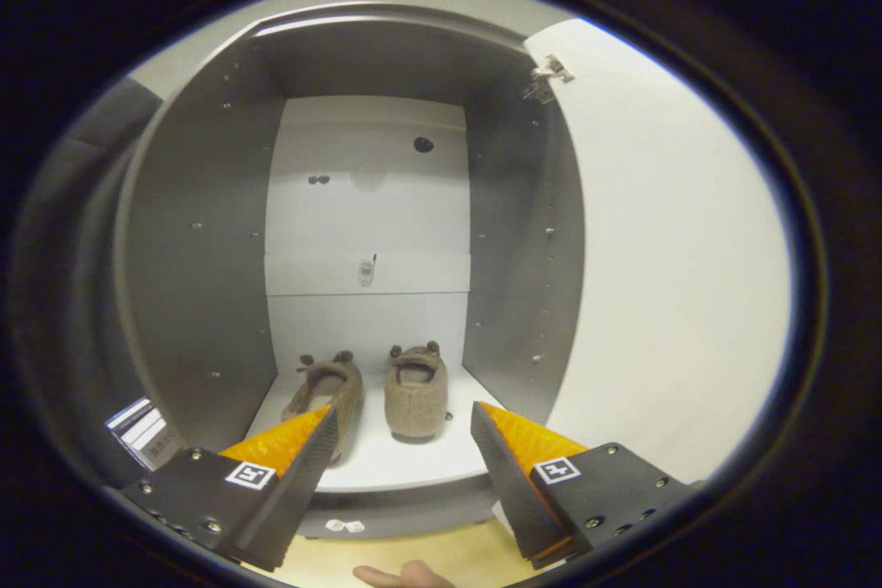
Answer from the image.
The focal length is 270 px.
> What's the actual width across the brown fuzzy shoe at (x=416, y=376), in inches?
2.6 in.
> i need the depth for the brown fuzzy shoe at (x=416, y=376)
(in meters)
0.343 m.
